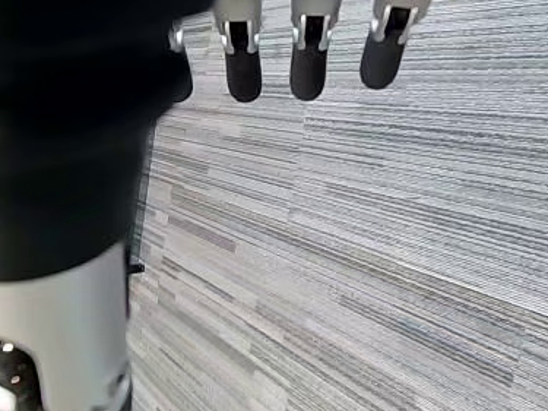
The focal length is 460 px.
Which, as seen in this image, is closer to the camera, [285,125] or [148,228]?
[285,125]

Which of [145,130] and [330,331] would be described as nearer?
[145,130]

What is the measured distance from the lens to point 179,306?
1.148 metres

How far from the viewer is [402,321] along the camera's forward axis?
74.1 centimetres

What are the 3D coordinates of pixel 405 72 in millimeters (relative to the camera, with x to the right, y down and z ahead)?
(203, -209, 742)

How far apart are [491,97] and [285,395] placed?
2.057 ft

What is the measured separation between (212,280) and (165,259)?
201 millimetres

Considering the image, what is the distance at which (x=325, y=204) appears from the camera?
84.5 cm

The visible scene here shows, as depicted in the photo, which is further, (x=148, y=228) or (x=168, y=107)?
(x=148, y=228)

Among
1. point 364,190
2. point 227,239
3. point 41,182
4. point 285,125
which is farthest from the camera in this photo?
point 227,239

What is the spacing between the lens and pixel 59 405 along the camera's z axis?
0.218 feet

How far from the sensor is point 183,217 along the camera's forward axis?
114.5 centimetres

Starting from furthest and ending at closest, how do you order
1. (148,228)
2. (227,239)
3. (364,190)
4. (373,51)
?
(148,228)
(227,239)
(364,190)
(373,51)

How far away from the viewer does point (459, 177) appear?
0.685 meters

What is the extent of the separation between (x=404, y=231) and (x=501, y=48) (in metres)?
0.285

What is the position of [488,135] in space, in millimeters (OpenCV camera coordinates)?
(288, -96, 659)

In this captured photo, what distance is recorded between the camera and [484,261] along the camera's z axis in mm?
662

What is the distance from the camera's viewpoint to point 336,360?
2.706 feet

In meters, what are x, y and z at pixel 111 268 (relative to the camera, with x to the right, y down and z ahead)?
(-0.022, 0.008, 0.060)

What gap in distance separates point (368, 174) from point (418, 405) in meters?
0.355

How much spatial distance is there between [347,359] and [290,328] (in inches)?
5.09

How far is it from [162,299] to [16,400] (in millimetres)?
1186

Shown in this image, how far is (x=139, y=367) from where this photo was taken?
4.167 ft
